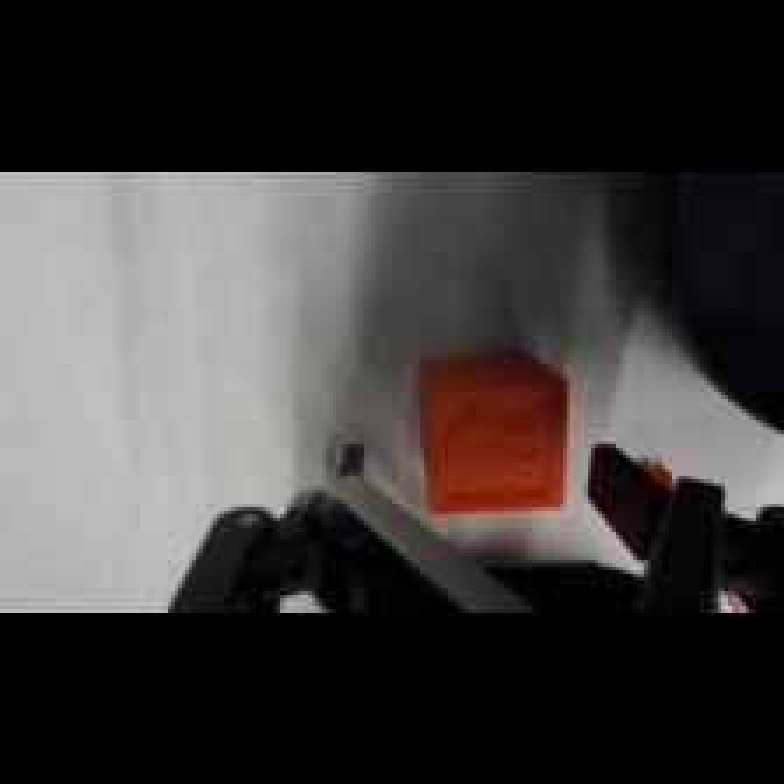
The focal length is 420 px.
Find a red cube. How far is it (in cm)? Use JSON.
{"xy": [495, 432], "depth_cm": 16.6}
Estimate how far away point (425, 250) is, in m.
0.19
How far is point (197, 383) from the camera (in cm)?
21.2
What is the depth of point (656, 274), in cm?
15.8
